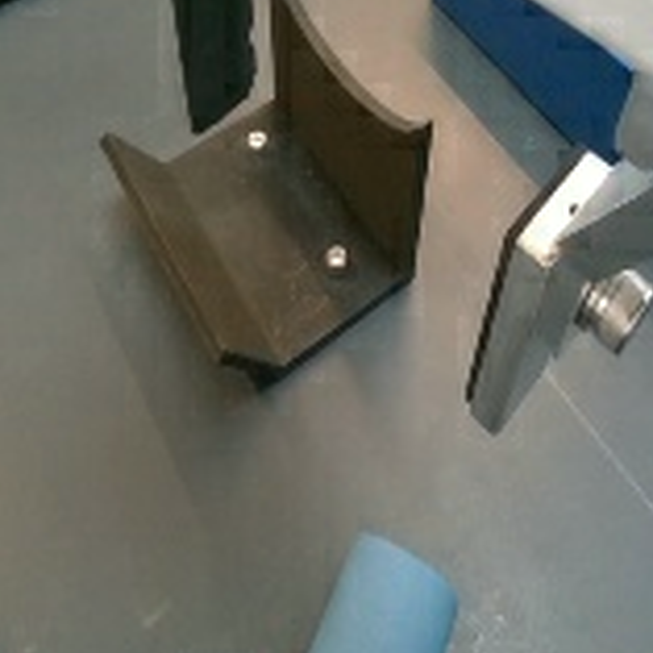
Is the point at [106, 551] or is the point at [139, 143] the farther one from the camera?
the point at [139, 143]
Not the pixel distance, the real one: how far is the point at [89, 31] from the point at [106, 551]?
11.8 inches
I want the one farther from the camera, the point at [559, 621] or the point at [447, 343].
the point at [447, 343]
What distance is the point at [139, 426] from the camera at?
13.2 inches
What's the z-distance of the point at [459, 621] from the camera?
11.7 inches
